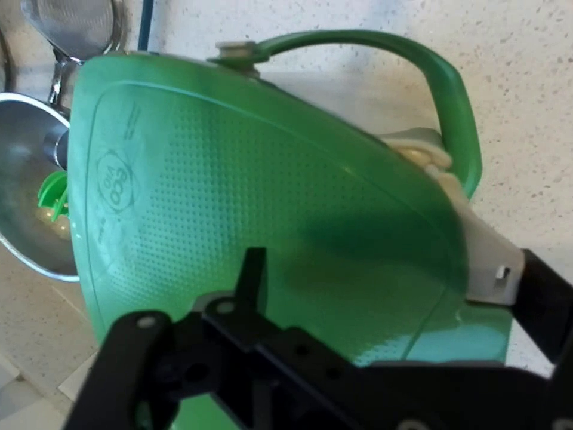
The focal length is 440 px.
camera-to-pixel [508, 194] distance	348mm
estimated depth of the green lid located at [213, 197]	157mm
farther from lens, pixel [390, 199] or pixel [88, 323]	pixel [88, 323]
